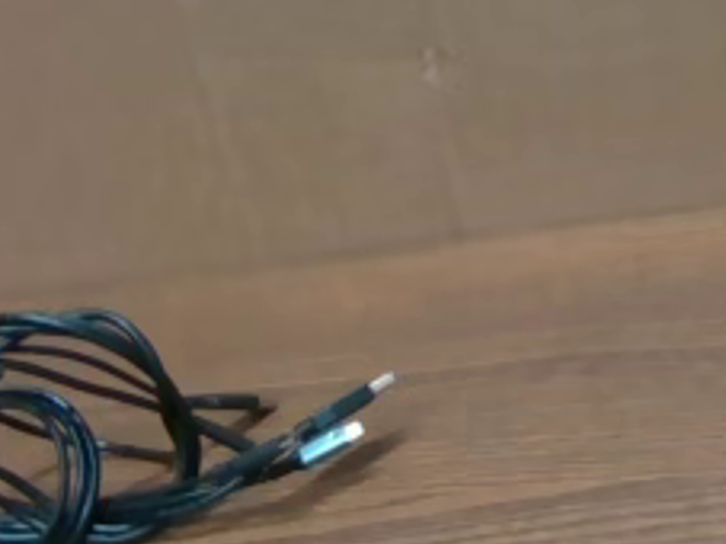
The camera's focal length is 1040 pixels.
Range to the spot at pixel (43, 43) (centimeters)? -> 69.2 cm
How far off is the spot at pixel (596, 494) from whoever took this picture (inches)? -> 15.7 in
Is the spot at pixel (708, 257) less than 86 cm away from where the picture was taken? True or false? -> true
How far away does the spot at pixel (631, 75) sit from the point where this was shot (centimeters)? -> 58.3 cm
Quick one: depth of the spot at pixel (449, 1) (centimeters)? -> 59.8 cm
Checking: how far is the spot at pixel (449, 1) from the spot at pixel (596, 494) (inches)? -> 12.5 in
